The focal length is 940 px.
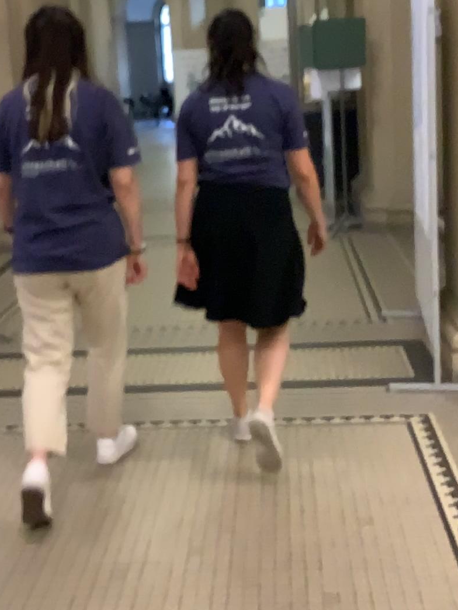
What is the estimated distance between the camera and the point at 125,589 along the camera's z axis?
9.12ft

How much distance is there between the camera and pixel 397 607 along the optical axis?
2.62m

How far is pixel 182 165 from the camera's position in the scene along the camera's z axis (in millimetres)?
3429

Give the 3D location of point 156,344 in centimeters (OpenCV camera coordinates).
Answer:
(-39, 21, 501)

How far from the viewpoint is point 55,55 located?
120 inches

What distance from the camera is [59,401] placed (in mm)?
3217

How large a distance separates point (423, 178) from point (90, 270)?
70.5 inches

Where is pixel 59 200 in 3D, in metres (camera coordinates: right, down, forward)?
(-0.56, -0.35, 3.09)

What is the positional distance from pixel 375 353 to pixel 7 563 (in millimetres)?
2343

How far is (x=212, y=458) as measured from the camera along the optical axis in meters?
3.68

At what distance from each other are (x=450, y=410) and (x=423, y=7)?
171 centimetres

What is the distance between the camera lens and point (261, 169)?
3.35m

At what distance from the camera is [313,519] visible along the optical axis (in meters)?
3.14

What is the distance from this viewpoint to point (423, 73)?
4.09 metres

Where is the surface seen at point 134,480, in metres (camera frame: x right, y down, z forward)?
(-0.35, 0.64, 3.50)
